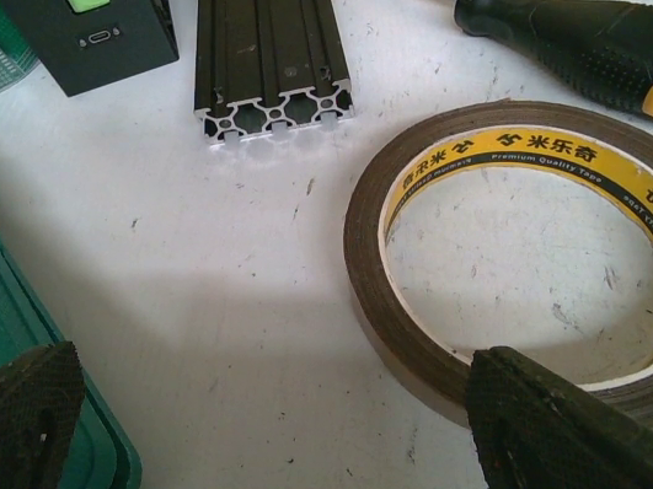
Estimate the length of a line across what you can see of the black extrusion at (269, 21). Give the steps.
True size ≈ 5.8 cm
Edge pixels: (197, 37), (332, 9)
Size in pixels = √((332 − 197)² + (37 − 9)²) = 138 px
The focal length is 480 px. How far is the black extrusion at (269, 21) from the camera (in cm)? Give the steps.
Distance = focal length × true size / size in pixels = 480 × 5.8 / 138 = 20.2 cm
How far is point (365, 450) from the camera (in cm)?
12.4
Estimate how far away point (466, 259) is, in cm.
14.7
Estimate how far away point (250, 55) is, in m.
0.191
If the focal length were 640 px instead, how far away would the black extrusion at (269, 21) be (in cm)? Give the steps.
Distance = focal length × true size / size in pixels = 640 × 5.8 / 138 = 26.9 cm
